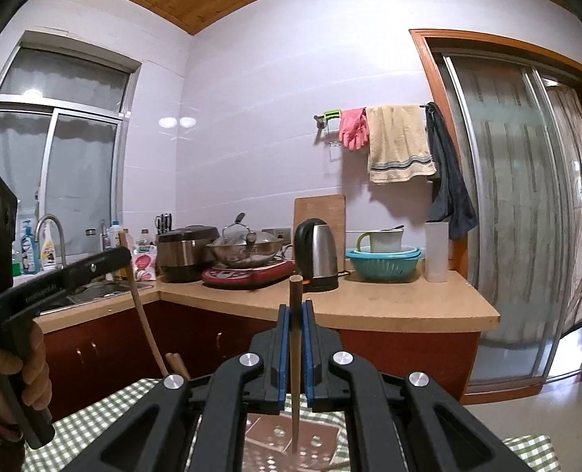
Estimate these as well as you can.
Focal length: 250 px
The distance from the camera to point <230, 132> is 1.4 m.
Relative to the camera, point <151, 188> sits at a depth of 1.4 m.
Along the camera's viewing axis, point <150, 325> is 0.8 m out.
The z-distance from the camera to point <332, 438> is 0.2 m.
